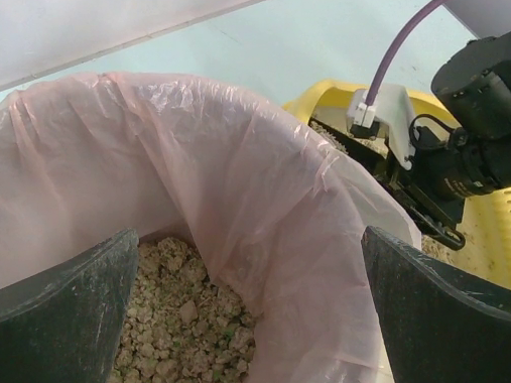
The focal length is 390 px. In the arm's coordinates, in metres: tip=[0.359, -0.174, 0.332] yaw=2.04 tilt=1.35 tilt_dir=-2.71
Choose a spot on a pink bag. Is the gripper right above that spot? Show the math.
Pink bag: at (85, 157)
Spot straight below the gripper: (217, 315)
Offset right in the picture: about -0.090 m
Offset up in the picture: about 0.067 m
Picture right, in the arm's axes = (cos(yaw), sin(yaw)) = (cos(2.04), sin(2.04)) = (-0.452, 0.892)
Picture up, in the arm's axes = (-sin(yaw), cos(yaw)) = (-0.892, -0.452)
Move = offset right * picture right + offset up * picture up = -0.090 * (-0.452, 0.892) + 0.067 * (-0.892, -0.452) = (-0.019, -0.111) m
Goal = tip + move = (0.359, -0.174) + (-0.019, -0.111) = (0.340, -0.285) m
Length of the move = sqrt((-0.019)^2 + (-0.111)^2) = 0.113 m
Lined up (within 0.02 m)? 0.113 >= 0.02, so no
